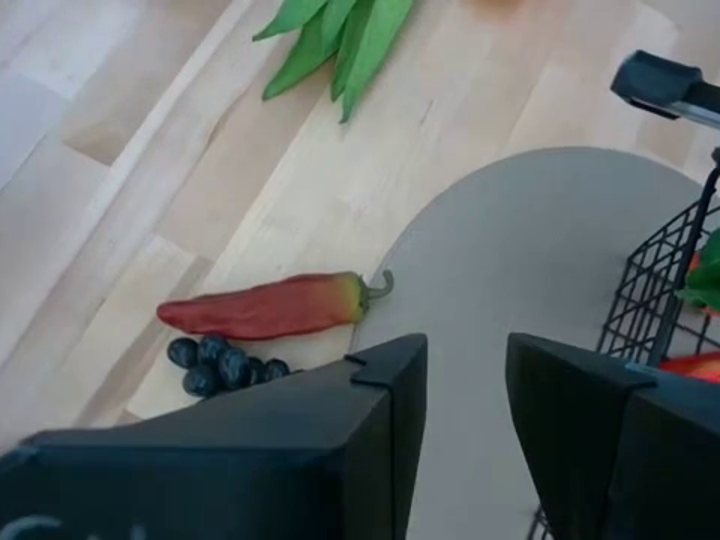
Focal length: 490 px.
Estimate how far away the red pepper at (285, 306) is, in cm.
30.7
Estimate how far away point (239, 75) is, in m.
0.35
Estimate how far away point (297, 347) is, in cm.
32.5
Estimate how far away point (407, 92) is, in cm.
37.7
